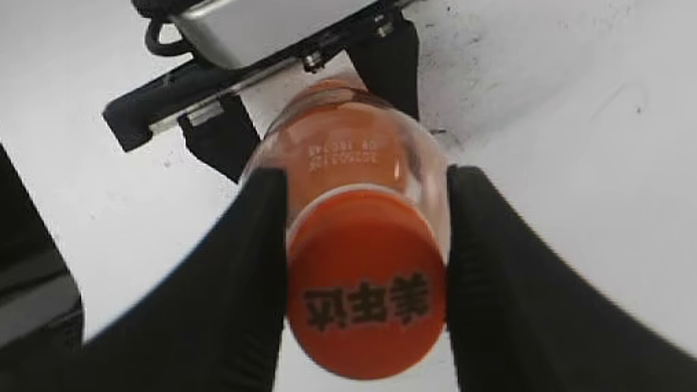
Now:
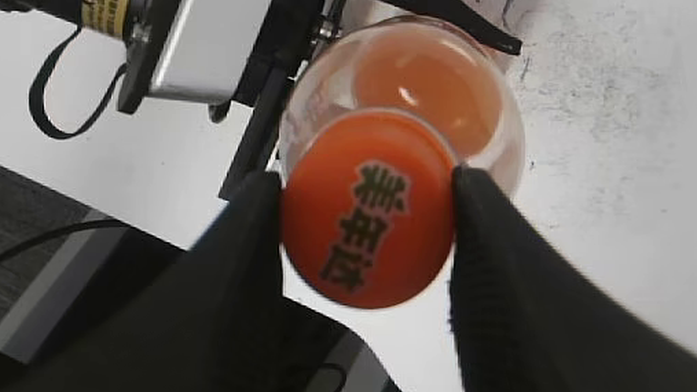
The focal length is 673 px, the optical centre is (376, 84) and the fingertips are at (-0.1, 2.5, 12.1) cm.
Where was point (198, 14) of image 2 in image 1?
out of view
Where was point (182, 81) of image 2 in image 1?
[214, 29]
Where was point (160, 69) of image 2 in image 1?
[206, 5]
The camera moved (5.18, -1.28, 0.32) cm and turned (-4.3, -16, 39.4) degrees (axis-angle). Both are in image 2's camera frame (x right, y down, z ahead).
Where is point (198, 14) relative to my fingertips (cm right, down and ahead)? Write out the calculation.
Same point in image 1: out of view, so can't triangulate
Estimated depth ≈ 17.6 cm
Right of the camera = (x − centre x) × depth ÷ focal length = (198 − 376) × 17.6 ÷ 673 = -4.7 cm
Down from the camera = (y − centre y) × depth ÷ focal length = (14 − 84) × 17.6 ÷ 673 = -1.8 cm
From the fingertips = (right, down, depth) − fingertips = (-4.7, -1.8, 17.6) − (-0.1, 2.5, 12.1) = (-4.6, -4.3, 5.5) cm
Would the fingertips close on that exact spot? no
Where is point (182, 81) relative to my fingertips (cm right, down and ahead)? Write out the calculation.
Same point in image 1: (214, 29)
Lens distortion: small
Without the rotation = (214, 29) rotated by (4.3, 16, -39.4) degrees = (376, 35)
Disparity in x = 376 − 182 = 194 px
Pixels from centre = 376 − 376 = 0 px
Depth = (focal length × move right − pixels from centre × move ahead) ÷ disparity = (673 × 5.18 − 0 × 0.32) ÷ 194 = (3486.14 − 0) ÷ 194 = 3486.14 ÷ 194 = 18.0 cm
Right of the camera = (x − centre x) × depth ÷ focal length = (182 − 376) × 18.0 ÷ 673 = -5.2 cm
Down from the camera = (y − centre y) × depth ÷ focal length = (81 − 84) × 18.0 ÷ 673 = -0.1 cm
From the fingertips = (right, down, depth) − fingertips = (-5.2, -0.1, 18.0) − (-0.1, 2.5, 12.1) = (-5.1, -2.6, 5.9) cm
Would the fingertips close on that exact spot? no
